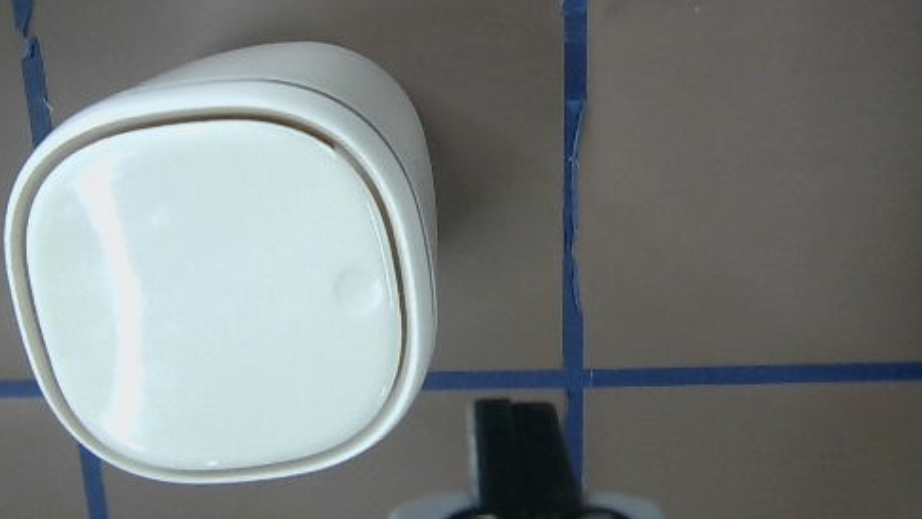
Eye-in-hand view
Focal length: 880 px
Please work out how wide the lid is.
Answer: roughly 11.4 cm
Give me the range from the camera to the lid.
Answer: roughly 26.8 cm
